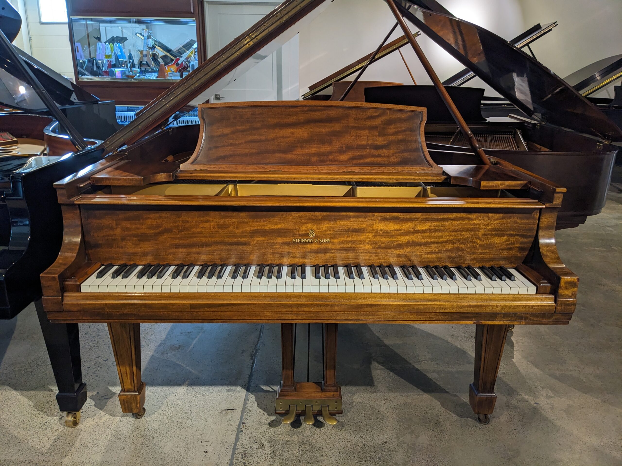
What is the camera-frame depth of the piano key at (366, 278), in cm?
138.4
